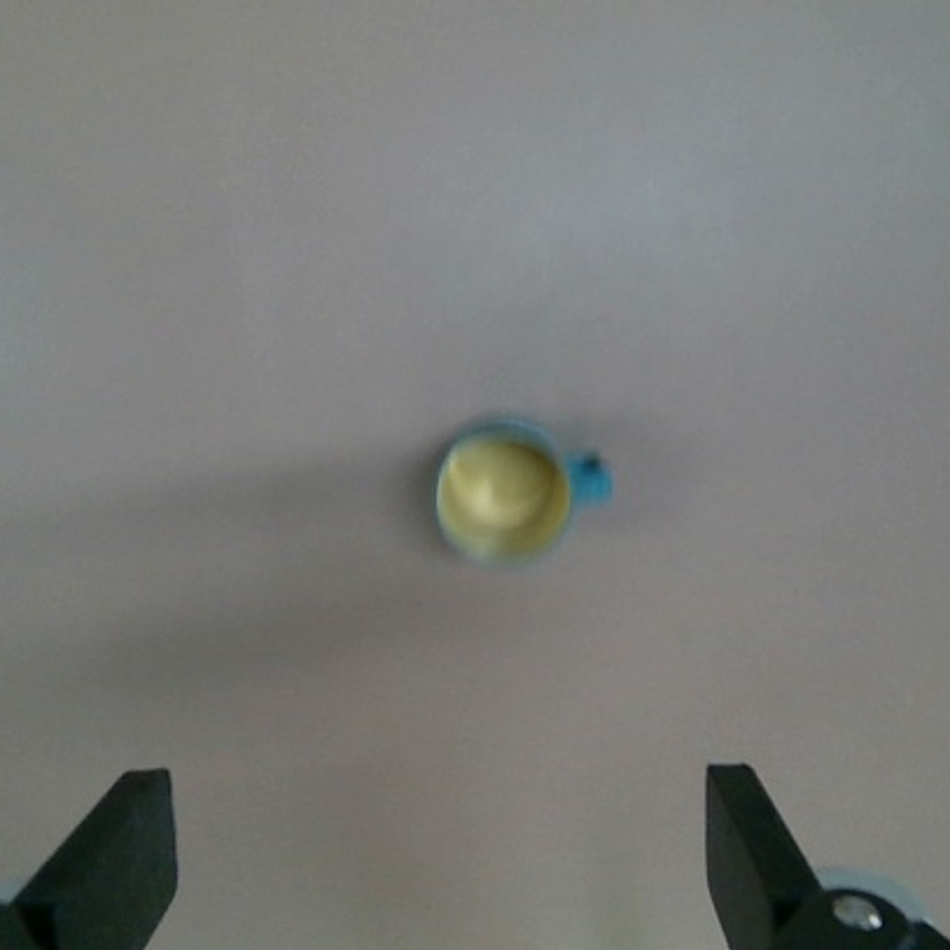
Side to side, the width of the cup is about 96 mm.
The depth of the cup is 613 mm.
